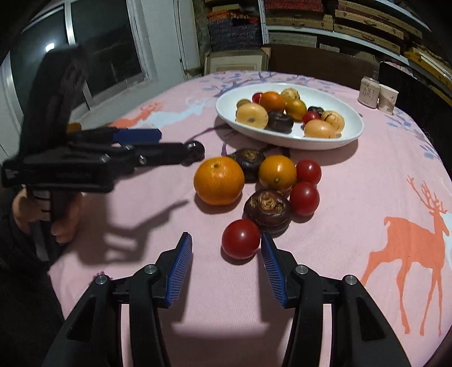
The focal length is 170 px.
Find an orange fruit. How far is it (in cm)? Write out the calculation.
Position in the image: (219, 181)
Endpoints: (193, 181), (244, 181)
Size in pixels = 244 − 193 = 51 px
Actual size ≈ 4.5 cm
Depth = focal length × actual size ÷ size in pixels = 170 × 4.5 ÷ 51 = 15.0 cm
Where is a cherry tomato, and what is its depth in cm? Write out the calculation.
Position in the image: (240, 240)
Endpoints: (236, 258), (246, 219)
Size in pixels = √((246 − 236)² + (258 − 219)²) = 40 px
Actual size ≈ 3.0 cm
Depth = focal length × actual size ÷ size in pixels = 170 × 3.0 ÷ 40 = 12.8 cm
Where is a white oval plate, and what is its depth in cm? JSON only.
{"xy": [313, 97], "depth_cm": 30.5}
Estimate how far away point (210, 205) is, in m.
0.171
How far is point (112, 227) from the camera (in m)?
0.162
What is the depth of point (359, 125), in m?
0.201
